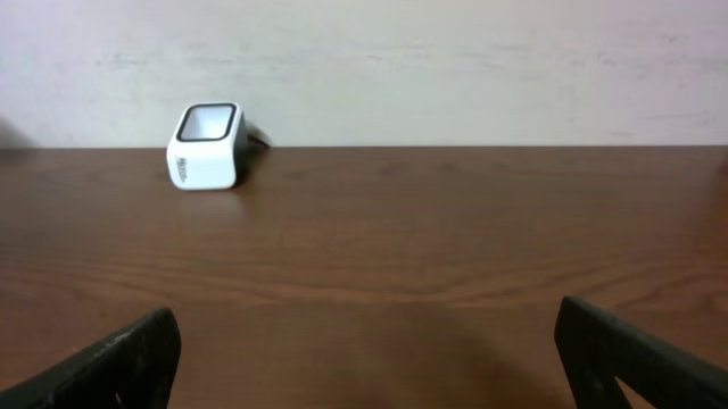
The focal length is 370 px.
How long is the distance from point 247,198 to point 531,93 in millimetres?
443

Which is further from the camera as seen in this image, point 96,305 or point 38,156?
point 38,156

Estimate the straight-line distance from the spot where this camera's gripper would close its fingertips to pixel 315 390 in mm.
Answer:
187

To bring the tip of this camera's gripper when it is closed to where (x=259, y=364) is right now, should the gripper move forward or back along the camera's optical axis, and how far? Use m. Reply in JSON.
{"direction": "forward", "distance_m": 0.177}

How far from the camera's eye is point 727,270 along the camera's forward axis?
0.336 m

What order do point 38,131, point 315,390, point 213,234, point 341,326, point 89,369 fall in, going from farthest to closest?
point 38,131
point 213,234
point 341,326
point 315,390
point 89,369

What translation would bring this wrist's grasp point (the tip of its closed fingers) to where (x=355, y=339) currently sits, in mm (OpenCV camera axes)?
(-4, 72, 193)

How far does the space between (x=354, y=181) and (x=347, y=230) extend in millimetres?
113

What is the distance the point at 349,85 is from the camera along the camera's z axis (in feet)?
1.861

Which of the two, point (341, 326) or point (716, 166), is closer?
point (341, 326)

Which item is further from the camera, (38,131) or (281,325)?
(38,131)

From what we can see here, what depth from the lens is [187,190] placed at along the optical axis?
0.501 meters

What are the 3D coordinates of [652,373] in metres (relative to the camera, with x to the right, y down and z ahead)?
(0.053, 0.031, 0.067)

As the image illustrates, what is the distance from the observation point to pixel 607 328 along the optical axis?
0.257 ft

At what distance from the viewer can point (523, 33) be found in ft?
1.690

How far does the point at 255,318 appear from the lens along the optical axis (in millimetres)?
309

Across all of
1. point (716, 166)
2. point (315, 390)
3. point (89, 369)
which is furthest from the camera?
point (716, 166)

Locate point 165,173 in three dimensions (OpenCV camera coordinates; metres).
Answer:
(-0.291, -0.044, 0.548)

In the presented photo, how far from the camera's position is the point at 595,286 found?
32.4cm

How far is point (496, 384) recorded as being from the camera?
25.1 cm

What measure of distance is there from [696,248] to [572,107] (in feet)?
0.907

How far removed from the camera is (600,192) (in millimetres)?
459

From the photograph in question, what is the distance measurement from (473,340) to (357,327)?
0.091 metres

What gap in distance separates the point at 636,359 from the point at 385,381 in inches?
8.36

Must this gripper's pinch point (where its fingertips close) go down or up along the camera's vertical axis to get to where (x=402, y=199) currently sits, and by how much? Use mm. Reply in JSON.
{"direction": "up", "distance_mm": 39}

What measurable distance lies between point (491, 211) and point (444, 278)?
0.133 m

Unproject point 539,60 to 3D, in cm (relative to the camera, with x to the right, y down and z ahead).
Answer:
(26.0, -20.7, 53.2)
